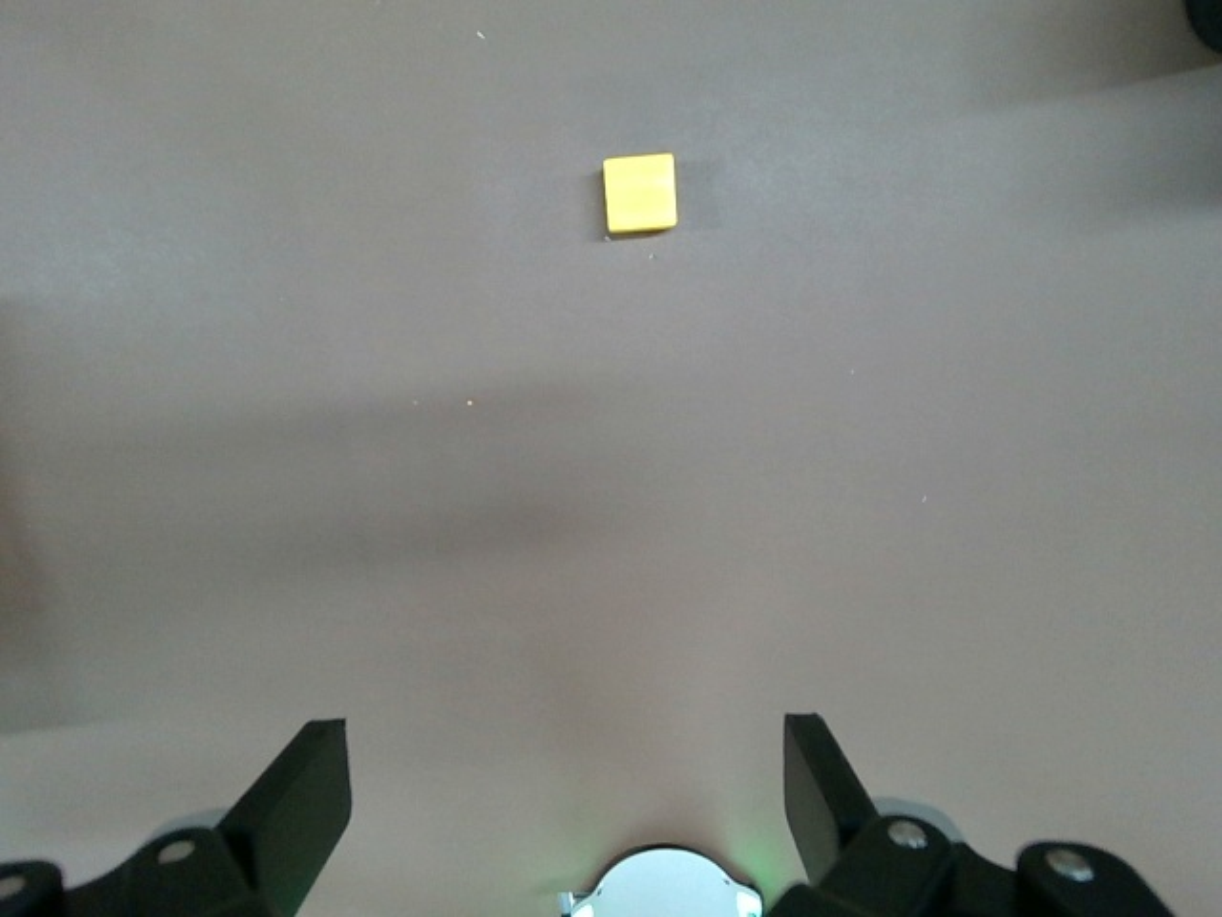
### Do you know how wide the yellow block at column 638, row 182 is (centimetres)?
4.9

